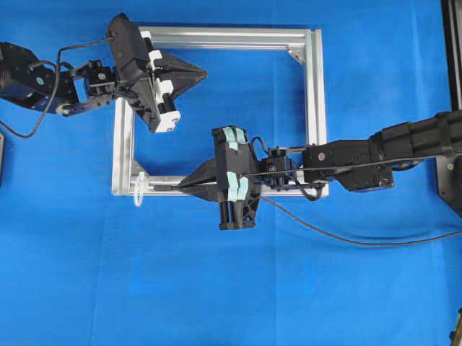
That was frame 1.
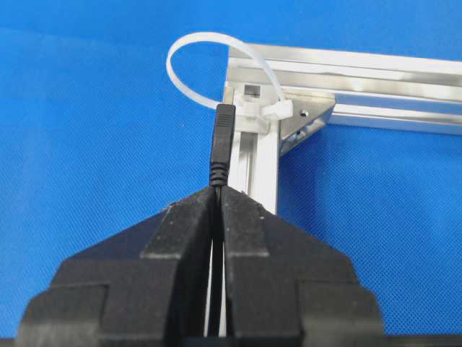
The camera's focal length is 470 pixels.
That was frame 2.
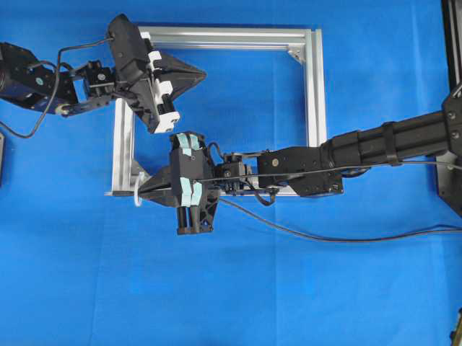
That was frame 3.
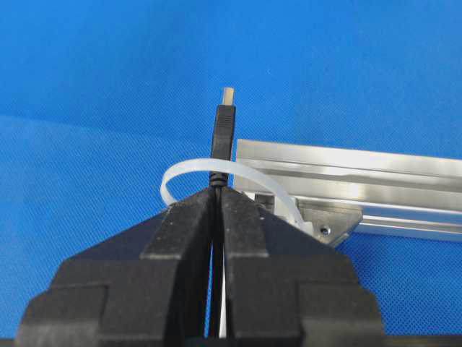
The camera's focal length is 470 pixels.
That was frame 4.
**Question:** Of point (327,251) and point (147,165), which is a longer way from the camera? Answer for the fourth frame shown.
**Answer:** Point (147,165) is the farther one.

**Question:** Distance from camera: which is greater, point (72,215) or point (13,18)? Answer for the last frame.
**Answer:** Point (13,18) is deeper.

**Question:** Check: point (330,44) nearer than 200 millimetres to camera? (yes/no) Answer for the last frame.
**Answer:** No

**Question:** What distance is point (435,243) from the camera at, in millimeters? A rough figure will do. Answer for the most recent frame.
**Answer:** The camera is 225 millimetres from point (435,243).

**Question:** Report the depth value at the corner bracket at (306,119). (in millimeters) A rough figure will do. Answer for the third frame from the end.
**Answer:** Around 235 millimetres.

